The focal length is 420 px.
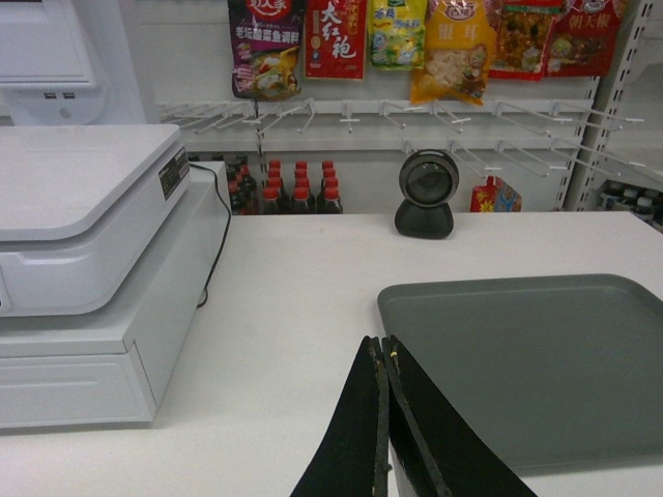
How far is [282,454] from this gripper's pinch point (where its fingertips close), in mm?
295

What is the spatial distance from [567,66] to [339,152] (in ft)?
1.964

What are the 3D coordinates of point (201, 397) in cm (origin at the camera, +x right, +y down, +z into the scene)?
(-13.4, 13.6, 39.8)

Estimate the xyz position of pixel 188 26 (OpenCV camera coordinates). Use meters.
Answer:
(-0.358, -0.533, 0.971)

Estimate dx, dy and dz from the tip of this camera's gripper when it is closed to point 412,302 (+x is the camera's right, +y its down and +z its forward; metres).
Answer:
(0.079, 0.037, 0.423)

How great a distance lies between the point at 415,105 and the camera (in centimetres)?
106.6

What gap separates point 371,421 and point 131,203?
353 millimetres

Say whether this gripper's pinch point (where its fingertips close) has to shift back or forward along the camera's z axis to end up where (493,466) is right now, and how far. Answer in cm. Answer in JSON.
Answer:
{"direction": "back", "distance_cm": 3.7}

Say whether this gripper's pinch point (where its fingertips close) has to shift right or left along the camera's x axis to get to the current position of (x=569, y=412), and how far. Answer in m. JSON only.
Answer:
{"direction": "right", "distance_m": 0.201}

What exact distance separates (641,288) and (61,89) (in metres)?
0.779

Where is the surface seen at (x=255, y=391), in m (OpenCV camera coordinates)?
(-0.084, 0.133, 0.405)

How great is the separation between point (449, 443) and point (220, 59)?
111.0 cm

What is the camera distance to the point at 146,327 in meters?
0.351

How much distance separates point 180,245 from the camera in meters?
0.448

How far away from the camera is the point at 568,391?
0.405 meters

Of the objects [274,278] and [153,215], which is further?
[274,278]

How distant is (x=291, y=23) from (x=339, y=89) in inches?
7.42

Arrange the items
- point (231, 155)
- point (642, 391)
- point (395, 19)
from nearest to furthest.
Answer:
point (642, 391)
point (395, 19)
point (231, 155)

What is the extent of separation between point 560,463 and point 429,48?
3.029ft

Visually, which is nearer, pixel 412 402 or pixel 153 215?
pixel 412 402

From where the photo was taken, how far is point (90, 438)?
0.357 metres

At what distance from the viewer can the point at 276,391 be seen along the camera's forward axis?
406 millimetres

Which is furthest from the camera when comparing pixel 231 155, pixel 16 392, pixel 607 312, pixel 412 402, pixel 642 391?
pixel 231 155

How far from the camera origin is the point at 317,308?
52.0 cm

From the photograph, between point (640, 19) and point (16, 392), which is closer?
point (16, 392)

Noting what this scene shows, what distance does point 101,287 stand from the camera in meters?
0.309

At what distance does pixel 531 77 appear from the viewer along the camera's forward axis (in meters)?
1.034
